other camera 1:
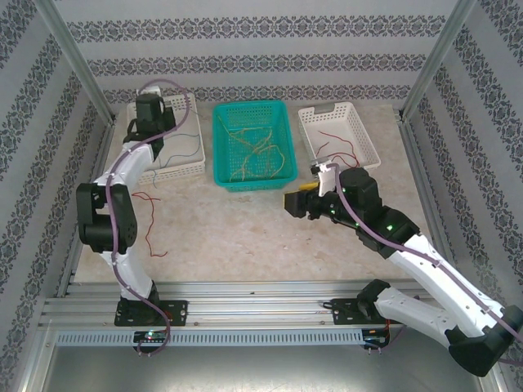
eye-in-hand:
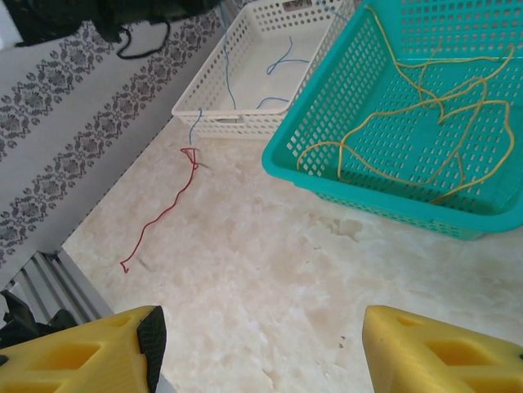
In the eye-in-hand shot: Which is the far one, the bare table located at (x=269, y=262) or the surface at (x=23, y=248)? surface at (x=23, y=248)
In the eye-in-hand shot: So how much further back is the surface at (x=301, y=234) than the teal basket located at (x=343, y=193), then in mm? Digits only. 119
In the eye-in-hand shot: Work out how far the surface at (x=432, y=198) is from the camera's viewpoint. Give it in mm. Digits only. 372
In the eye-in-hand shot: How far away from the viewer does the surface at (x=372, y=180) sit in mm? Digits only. 421
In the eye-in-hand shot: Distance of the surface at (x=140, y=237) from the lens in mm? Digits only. 550
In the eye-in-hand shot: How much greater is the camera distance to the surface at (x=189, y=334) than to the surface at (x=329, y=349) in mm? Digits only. 81
